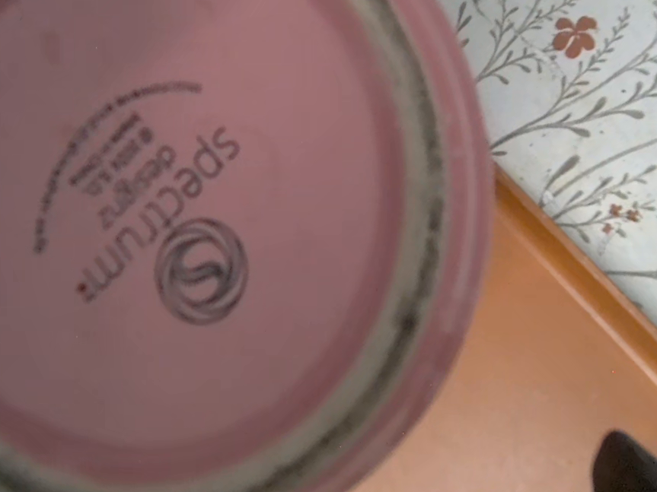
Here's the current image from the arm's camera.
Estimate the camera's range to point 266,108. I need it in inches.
2.4 in
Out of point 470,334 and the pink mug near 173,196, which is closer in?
the pink mug near 173,196
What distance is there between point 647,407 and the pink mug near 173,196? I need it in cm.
17.0 cm
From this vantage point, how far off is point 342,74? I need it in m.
0.058 m
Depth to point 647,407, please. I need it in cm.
17.0 cm
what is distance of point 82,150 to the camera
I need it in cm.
6.4 cm
